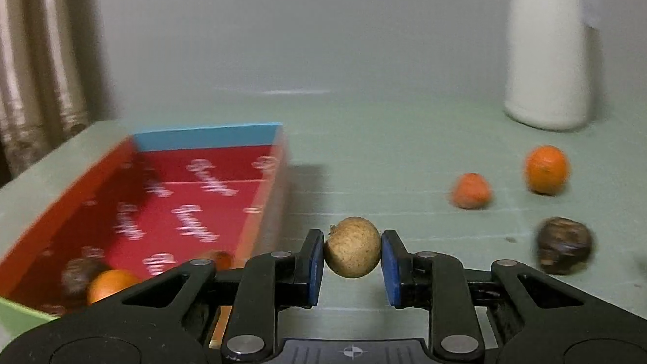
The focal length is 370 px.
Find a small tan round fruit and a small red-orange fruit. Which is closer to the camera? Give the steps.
Small tan round fruit: pixel (352, 252), depth ≈ 13.5 cm
Small red-orange fruit: pixel (471, 190), depth ≈ 28.4 cm
Depths: 13.5 < 28.4
Closer: small tan round fruit
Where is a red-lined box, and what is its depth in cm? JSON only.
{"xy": [261, 200], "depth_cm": 21.2}
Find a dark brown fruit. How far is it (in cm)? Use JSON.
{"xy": [563, 245], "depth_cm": 20.1}
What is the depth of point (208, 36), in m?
0.557
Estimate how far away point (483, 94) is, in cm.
54.9
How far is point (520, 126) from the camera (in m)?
0.449
